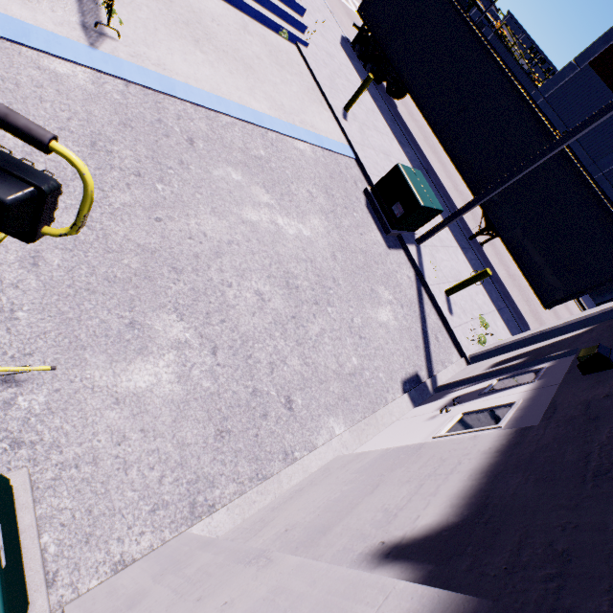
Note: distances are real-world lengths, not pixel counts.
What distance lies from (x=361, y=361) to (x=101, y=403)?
3858mm

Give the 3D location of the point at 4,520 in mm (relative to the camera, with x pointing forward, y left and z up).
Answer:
(1576, 1554, -1101)

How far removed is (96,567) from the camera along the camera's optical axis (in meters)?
2.47

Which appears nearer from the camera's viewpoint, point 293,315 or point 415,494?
point 415,494

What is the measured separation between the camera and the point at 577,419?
7.56ft

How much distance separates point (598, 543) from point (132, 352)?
3713 millimetres

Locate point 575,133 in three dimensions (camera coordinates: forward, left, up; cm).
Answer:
(618, -542, 349)

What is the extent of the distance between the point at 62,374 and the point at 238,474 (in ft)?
6.68

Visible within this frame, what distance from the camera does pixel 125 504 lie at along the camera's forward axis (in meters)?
2.74

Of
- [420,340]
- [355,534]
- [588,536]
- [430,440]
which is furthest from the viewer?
[420,340]

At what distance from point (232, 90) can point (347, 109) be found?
15.7ft

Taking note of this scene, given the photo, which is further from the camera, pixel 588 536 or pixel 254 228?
pixel 254 228

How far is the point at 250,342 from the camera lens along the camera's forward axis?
4250mm

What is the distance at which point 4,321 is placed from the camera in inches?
110

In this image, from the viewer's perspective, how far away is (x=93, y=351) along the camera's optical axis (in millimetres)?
3111

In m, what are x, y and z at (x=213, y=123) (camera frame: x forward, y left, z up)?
(5.92, 1.80, 3.54)

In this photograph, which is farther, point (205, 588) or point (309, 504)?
point (309, 504)

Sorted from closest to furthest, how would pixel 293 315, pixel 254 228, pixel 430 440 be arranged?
pixel 430 440 < pixel 293 315 < pixel 254 228

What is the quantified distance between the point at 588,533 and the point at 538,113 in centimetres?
1289

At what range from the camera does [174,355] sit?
3.57 m

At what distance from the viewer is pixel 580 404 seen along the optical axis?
2531 millimetres

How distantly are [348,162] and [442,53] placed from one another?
7.40m

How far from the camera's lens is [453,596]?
0.96m
